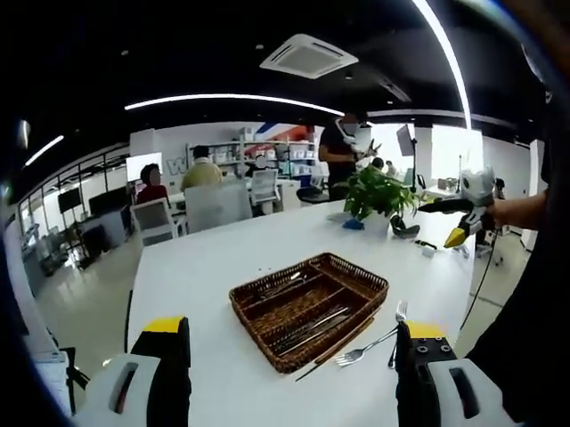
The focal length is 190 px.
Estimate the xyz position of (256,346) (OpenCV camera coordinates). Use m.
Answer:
(-0.082, 0.242, 0.333)

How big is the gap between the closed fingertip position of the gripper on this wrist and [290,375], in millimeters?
258

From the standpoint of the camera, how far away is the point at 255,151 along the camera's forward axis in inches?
184.80

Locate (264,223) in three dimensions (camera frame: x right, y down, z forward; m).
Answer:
(-0.183, -0.039, 1.084)

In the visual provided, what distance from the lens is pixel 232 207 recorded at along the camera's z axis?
4.143 ft

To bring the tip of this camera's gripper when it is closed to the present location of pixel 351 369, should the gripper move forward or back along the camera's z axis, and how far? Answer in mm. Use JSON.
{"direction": "forward", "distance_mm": 147}

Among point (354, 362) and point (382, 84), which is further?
point (382, 84)

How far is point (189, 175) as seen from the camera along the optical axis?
5.900 feet

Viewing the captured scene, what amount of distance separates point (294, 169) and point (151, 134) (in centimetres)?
419.6

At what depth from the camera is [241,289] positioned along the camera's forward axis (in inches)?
18.19

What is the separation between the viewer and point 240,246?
79.2cm

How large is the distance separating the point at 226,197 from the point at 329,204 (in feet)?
2.657

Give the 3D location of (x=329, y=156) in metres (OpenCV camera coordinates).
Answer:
(0.315, -0.680, 1.606)

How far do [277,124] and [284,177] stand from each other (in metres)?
1.990

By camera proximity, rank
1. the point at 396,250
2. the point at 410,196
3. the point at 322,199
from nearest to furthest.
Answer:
the point at 396,250 < the point at 410,196 < the point at 322,199

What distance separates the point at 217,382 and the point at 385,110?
576.5cm

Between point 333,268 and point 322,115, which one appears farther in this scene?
point 322,115

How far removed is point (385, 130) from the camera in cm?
459.1

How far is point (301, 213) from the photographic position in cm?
126.6

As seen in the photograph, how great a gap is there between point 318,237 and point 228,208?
70.8 cm

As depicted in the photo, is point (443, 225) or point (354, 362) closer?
point (354, 362)

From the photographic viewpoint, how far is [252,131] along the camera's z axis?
14.755 ft

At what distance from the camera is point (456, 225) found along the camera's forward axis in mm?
975

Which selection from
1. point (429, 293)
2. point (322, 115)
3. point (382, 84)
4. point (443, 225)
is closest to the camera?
point (429, 293)

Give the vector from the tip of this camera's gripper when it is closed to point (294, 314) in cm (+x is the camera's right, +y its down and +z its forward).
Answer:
(0.0, 15.1, 29.5)

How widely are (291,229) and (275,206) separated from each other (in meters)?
2.472

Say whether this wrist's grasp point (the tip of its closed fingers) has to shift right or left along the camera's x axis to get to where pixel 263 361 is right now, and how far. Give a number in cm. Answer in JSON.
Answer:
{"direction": "left", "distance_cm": 6.0}
